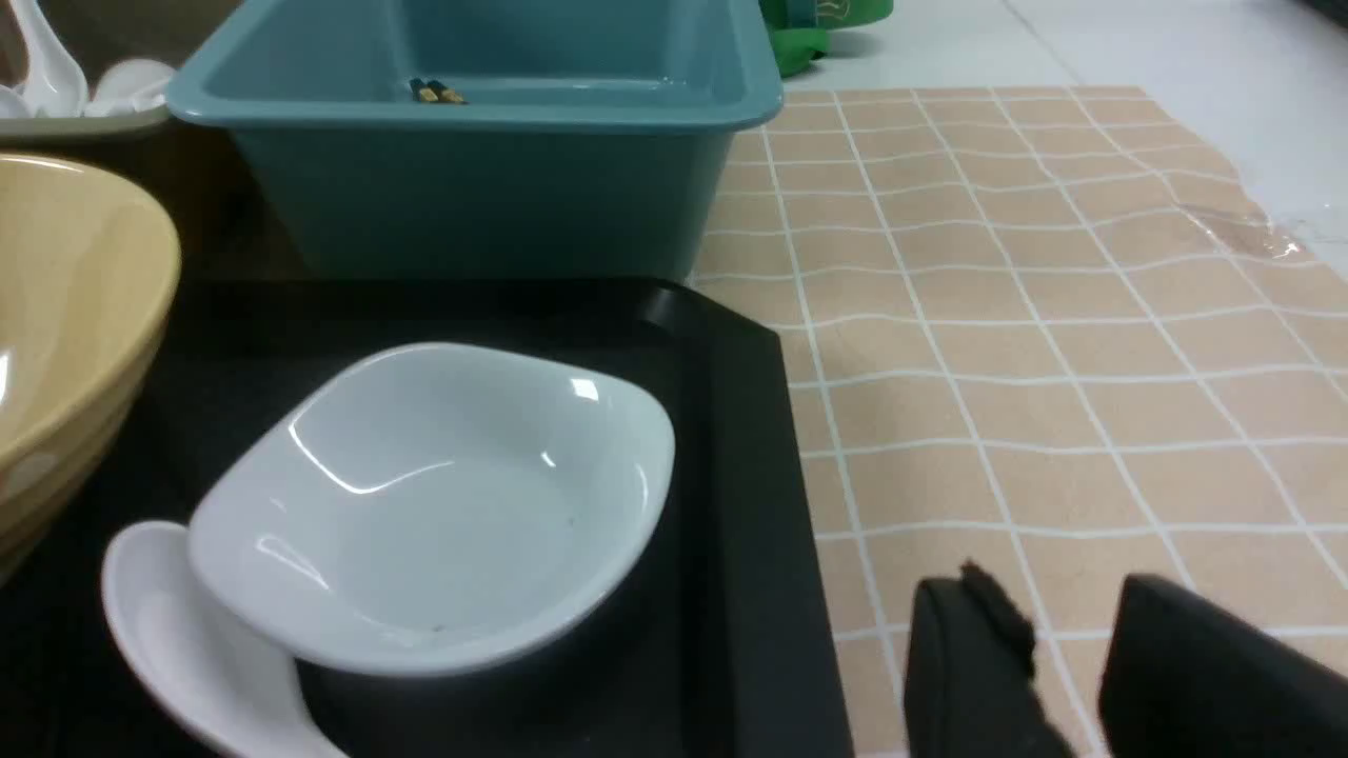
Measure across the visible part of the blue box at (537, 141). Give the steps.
Physical size ≈ 17.7 cm
Edges: (235, 141), (731, 141)
Apparent size = 731 - 235 = 496 px
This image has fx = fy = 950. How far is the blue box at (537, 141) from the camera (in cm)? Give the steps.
Distance = focal length · physical size / apparent size = 950 · 17.7 / 496 = 33.9 cm
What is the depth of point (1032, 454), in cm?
32.4
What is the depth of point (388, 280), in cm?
38.5
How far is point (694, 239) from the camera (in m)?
0.395
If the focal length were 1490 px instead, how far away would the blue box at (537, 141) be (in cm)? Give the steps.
Distance = focal length · physical size / apparent size = 1490 · 17.7 / 496 = 53.2 cm
